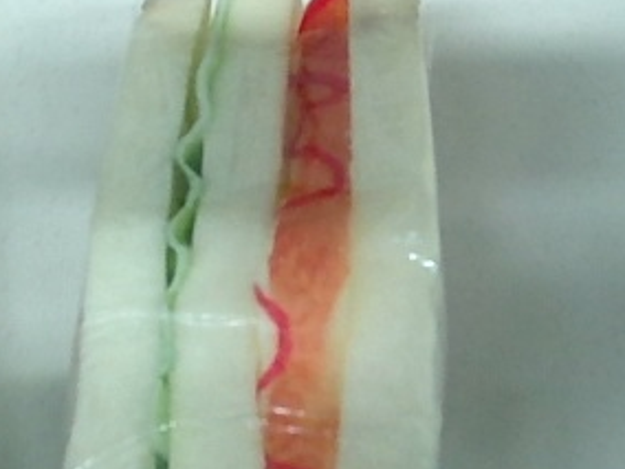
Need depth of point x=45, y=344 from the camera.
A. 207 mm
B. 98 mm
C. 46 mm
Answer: A.
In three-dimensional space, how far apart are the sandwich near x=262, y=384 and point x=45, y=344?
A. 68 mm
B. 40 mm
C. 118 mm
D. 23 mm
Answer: C.
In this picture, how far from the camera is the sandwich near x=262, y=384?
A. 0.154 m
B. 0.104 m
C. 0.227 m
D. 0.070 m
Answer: B.
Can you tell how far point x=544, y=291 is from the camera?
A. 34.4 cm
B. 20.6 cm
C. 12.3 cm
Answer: B.
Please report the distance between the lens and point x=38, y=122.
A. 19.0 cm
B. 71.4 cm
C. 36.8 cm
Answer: A.
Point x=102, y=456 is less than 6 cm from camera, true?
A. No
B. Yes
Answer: A.
